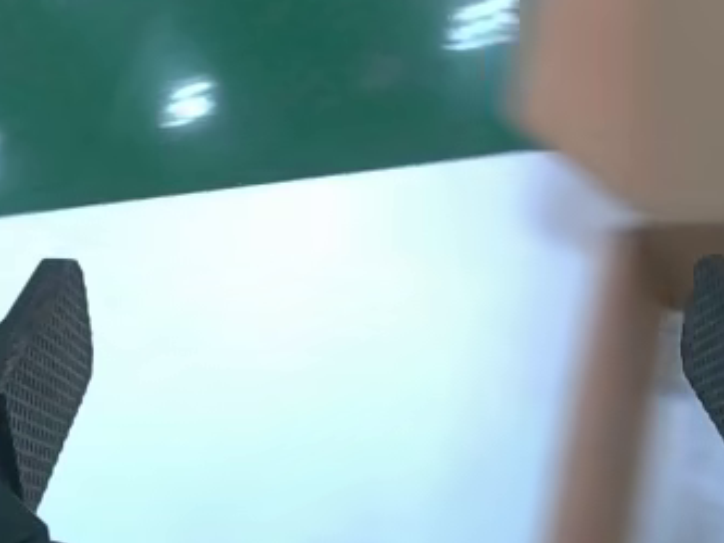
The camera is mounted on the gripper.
Distance of the point at <114, 292> from camera < 25cm? Format: JSON
=> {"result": false}
Based on this photo, what's the distance between the point at <444, 394> and the point at <625, 190> (centimetres)? Format: JSON
=> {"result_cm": 10.5}
Work out how far the point at <444, 394> is from the camera's viewpoint. Answer in centimetres. Format: JSON
=> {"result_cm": 37.2}
Distance, the point at <675, 107> to the point at <114, 292> (centimetres)? Format: JSON
=> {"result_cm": 28.6}
Compare the depth of the point at <40, 42> and the point at <198, 487>; which is closer to the camera? Format: JSON
=> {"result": "point at <198, 487>"}
Depth to the point at <625, 190>, please. Answer in centimetres. Format: JSON
=> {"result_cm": 32.9}
Need depth of the point at <675, 107> from the camera. Answer in centimetres. Format: JSON
=> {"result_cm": 33.1}
